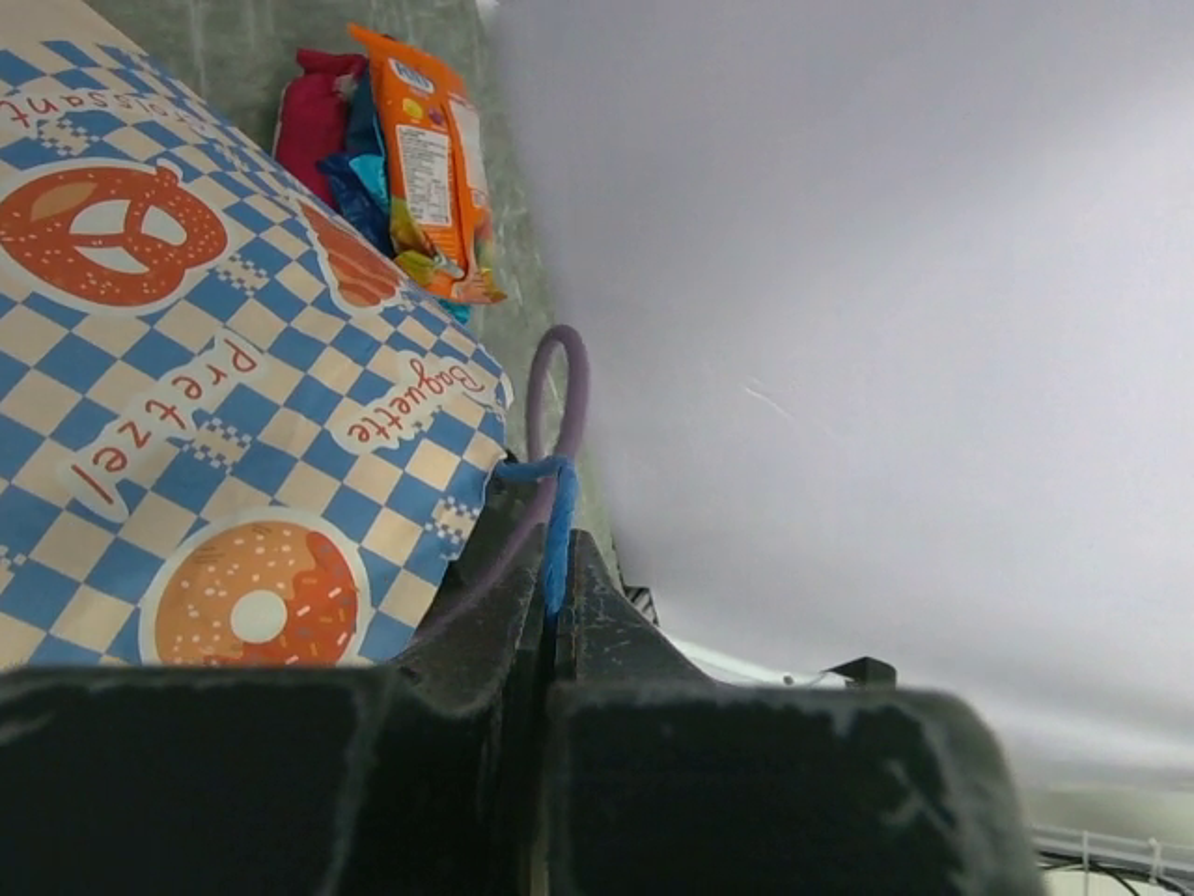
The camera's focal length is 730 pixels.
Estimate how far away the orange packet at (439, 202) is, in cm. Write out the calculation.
True size ≈ 17.2 cm
Opposite edges: (408, 46), (460, 302)
Apparent size = √((460 − 408)² + (302 − 46)²) = 261 px
Distance from the camera = focal length × true size ÷ apparent size = 730 × 17.2 ÷ 261 = 48.1 cm
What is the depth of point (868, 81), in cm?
65.5
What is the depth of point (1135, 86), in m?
0.576
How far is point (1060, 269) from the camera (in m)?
0.643
